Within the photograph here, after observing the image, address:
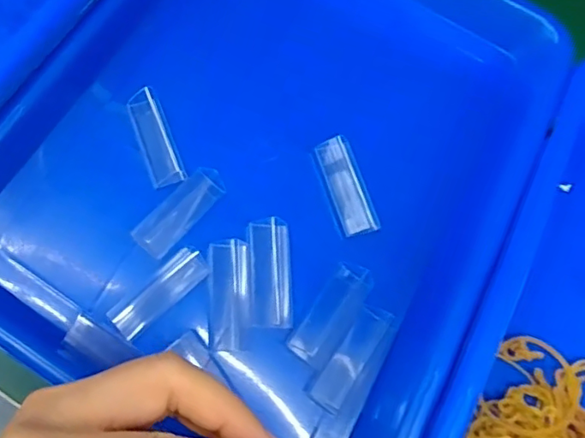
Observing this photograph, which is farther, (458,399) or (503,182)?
(503,182)

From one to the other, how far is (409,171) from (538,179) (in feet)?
0.202

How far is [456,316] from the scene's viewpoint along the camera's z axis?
0.285 meters

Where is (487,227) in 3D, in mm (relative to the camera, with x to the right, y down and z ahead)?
(95, 2, 307)

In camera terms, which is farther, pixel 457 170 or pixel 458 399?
pixel 457 170

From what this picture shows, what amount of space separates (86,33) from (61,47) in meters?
0.018

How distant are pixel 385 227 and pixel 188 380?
0.533 feet

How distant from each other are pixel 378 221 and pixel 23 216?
0.193 m

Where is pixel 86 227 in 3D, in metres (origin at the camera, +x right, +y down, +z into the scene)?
(-0.110, 0.005, 0.269)

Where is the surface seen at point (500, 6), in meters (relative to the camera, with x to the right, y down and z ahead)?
(0.123, -0.132, 0.354)

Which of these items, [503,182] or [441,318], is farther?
[503,182]

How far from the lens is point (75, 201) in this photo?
10.69 inches

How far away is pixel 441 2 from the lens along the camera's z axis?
0.360 meters

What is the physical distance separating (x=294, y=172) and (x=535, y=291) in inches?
5.56

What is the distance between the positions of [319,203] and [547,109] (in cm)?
13.8

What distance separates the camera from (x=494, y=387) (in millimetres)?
301

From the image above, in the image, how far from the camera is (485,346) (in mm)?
281

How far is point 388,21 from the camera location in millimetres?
363

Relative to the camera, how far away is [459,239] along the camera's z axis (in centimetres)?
30.6

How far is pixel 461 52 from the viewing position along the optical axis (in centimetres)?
36.0

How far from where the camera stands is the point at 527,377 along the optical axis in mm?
307
